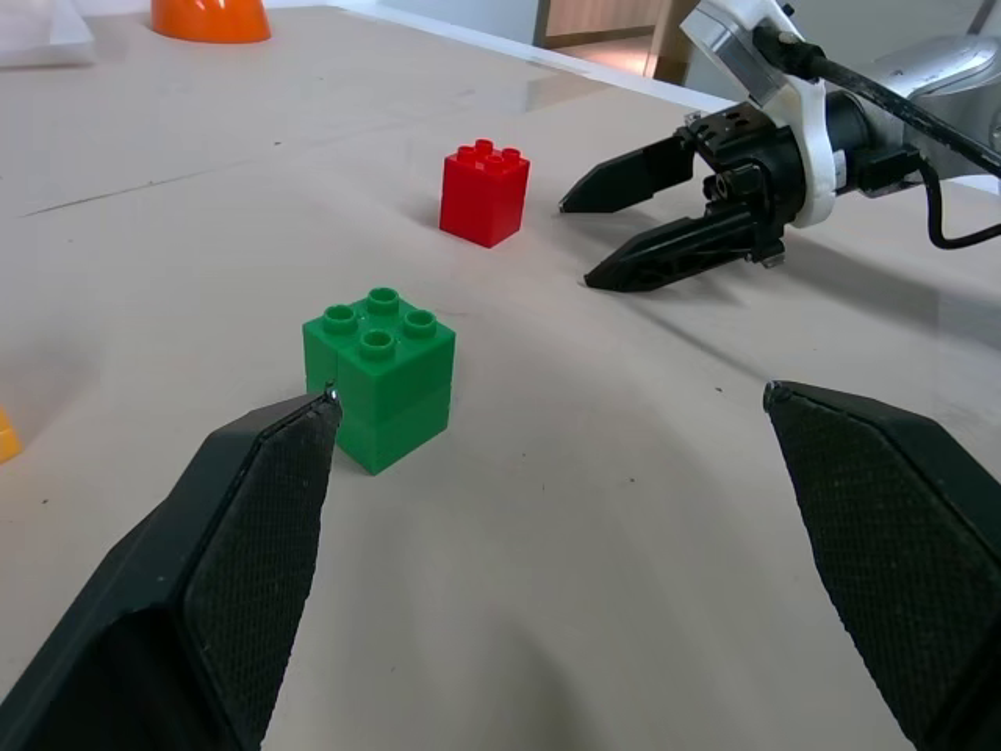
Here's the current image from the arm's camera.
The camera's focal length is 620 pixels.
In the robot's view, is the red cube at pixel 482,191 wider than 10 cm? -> No.
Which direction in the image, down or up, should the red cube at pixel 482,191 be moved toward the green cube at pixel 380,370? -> down
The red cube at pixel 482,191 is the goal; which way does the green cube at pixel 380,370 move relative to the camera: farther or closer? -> farther
